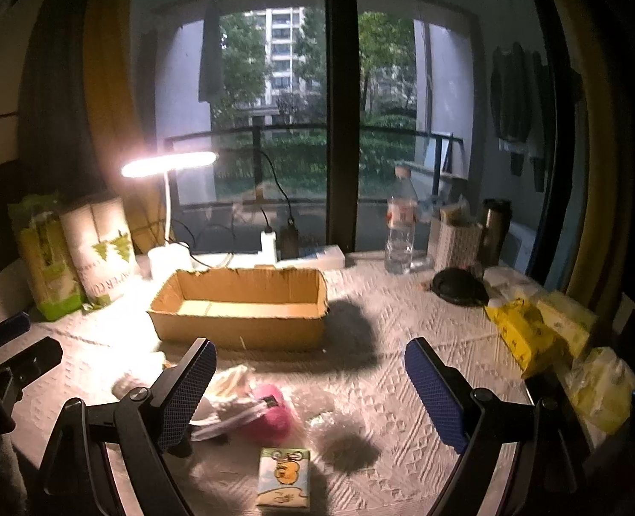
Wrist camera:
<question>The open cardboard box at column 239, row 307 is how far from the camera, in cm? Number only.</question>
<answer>43</answer>
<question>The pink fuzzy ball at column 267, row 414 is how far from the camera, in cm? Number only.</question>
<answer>22</answer>
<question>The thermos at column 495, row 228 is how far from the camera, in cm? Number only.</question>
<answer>50</answer>
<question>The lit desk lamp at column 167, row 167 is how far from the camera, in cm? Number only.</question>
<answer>34</answer>
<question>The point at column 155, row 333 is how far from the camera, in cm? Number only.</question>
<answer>36</answer>
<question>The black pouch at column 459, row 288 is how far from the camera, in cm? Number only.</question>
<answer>42</answer>
